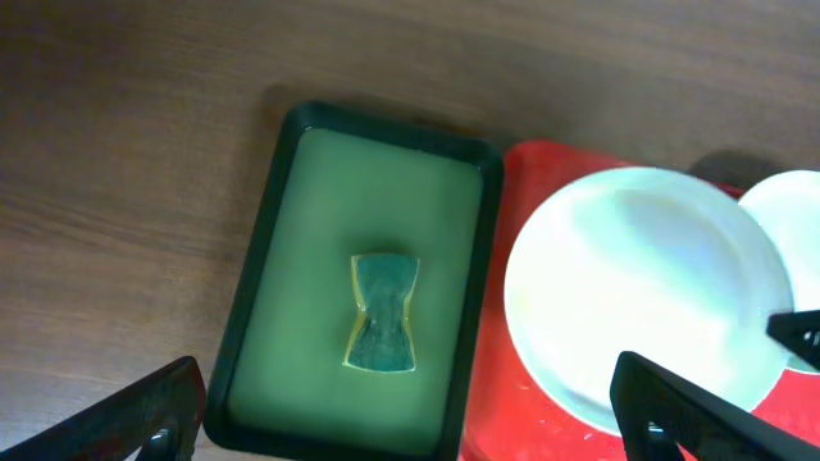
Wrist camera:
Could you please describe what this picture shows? A wooden surface holds a green tray with a small green and yellow object in it, beside a red item with white round dishes on it, and dark gripper parts show at the edges.
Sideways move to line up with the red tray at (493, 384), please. Probably 7.0 centimeters to the right.
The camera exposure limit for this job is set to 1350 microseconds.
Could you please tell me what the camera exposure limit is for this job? The camera exposure limit is 1350 microseconds.
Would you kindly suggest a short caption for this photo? Trays and dishes on a wooden table
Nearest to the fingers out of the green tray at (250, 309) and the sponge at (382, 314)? The sponge.
